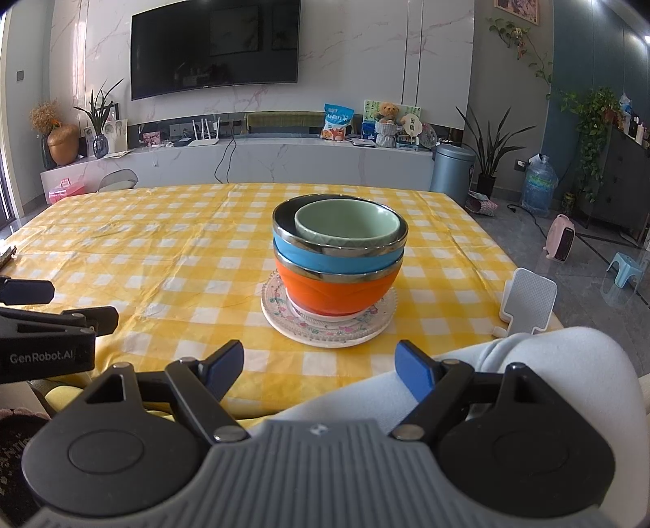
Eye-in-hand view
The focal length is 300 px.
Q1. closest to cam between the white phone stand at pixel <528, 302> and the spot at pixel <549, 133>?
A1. The white phone stand at pixel <528, 302>

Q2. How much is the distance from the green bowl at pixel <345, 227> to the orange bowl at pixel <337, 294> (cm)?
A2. ~8.5 cm

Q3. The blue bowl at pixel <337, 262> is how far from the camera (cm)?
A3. ~24.6 cm

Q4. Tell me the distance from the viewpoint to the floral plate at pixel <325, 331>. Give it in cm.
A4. ~29.6 cm

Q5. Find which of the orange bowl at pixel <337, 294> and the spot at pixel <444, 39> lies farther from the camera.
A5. The spot at pixel <444, 39>

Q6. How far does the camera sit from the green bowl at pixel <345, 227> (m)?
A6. ~0.316 m

